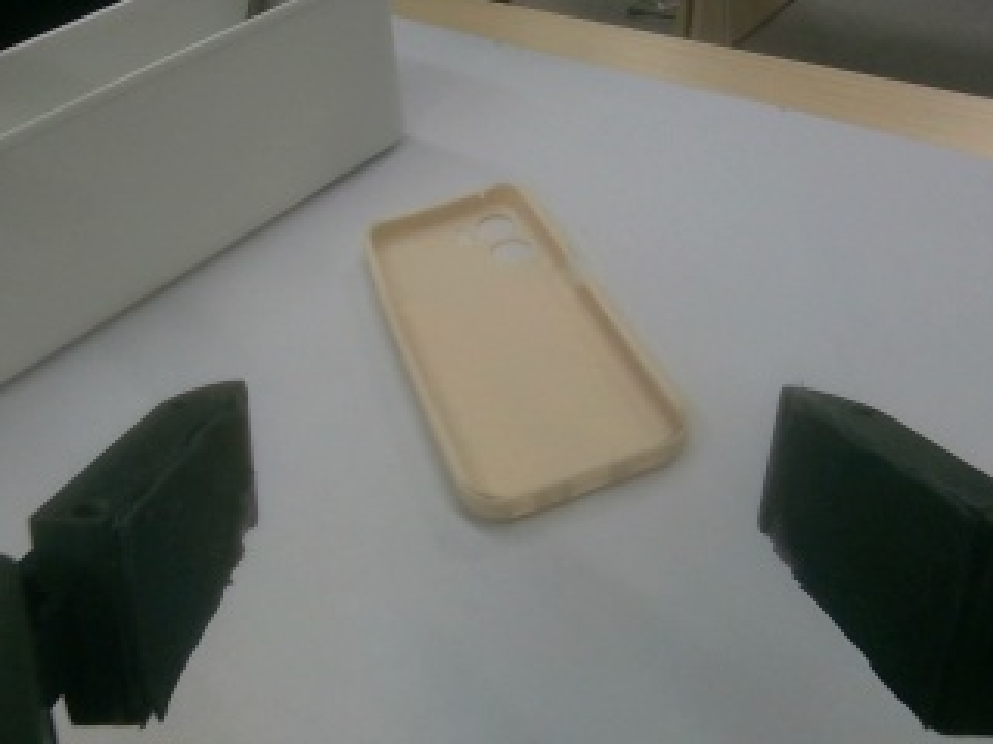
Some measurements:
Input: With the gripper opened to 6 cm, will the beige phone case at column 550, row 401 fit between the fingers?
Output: no
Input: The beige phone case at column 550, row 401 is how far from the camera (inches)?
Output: 9.7
